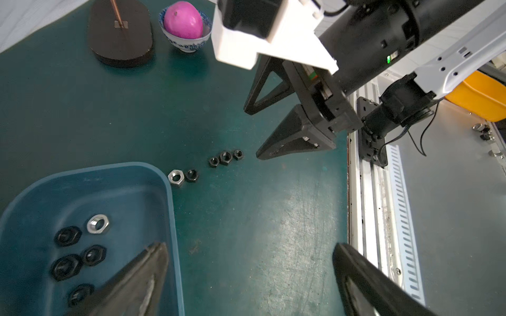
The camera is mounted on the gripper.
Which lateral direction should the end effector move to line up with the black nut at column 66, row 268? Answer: Left.
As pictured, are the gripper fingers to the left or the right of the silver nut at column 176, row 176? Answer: Right.
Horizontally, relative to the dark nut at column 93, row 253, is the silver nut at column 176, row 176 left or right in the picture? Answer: Right.
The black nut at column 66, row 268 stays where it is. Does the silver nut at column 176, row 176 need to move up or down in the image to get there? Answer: Down.
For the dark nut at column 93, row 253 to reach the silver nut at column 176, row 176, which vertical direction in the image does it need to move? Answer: Up.
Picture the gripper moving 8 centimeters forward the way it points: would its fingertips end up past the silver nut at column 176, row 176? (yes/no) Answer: No.
